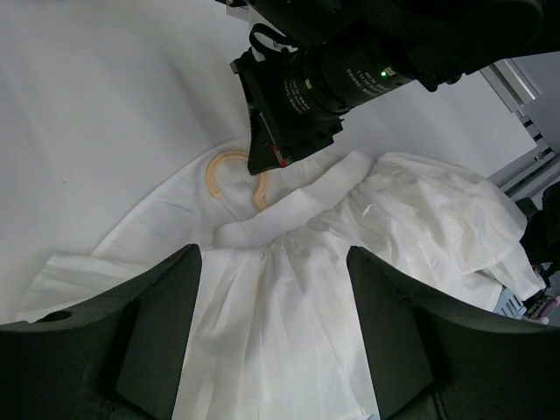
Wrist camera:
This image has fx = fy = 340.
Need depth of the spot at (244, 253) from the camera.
29.3 centimeters.
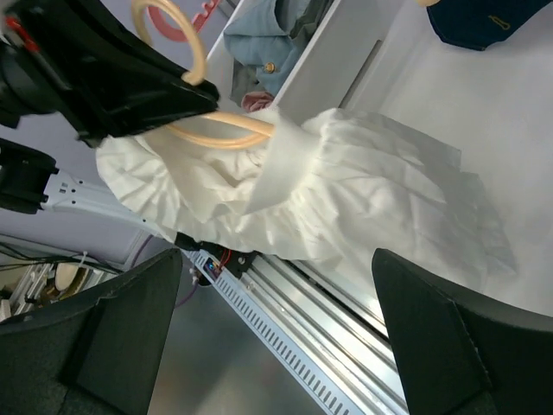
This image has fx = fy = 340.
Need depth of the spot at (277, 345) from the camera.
55.8 centimeters.
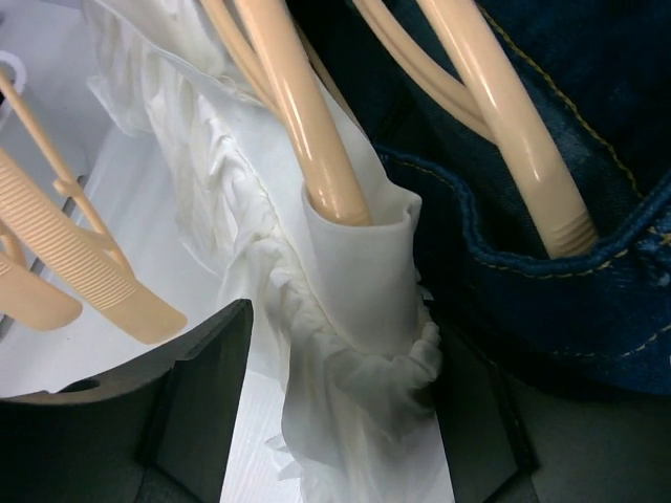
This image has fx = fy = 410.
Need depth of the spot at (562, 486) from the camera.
6.1 centimeters.
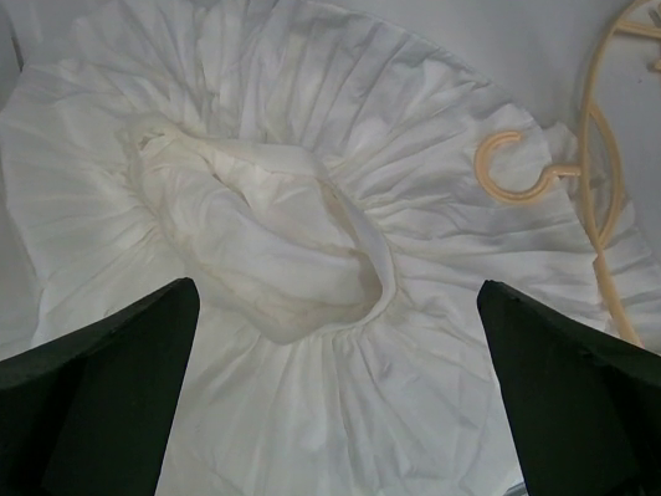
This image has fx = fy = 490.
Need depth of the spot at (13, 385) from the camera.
7.4 centimeters.
